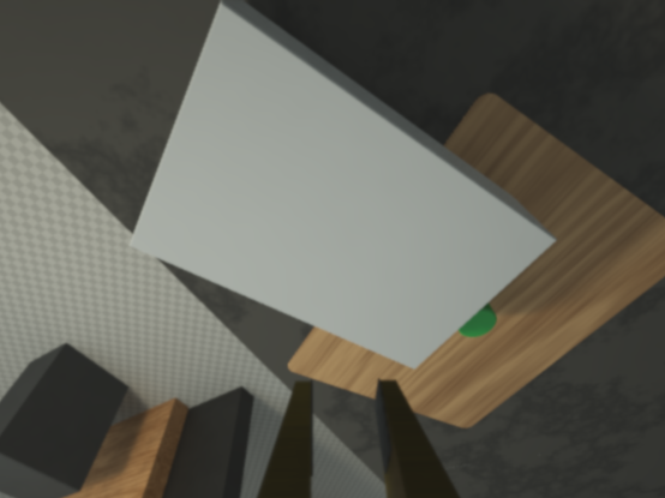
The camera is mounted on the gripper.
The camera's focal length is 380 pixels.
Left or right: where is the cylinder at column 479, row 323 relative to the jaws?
In the photo, the cylinder at column 479, row 323 is found to the right of the gripper.
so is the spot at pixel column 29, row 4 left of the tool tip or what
Yes
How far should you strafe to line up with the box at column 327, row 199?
The arm's lateral step to align the jaws with the box at column 327, row 199 is 0.3 cm left.
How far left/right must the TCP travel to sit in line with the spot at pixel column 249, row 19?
With respect to the gripper tips, the lateral displacement of the spot at pixel column 249, row 19 is 3.4 cm left.
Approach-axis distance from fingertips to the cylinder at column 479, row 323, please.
In the pointing direction, the distance still to close between the jaws and the cylinder at column 479, row 323 is 13.4 cm.
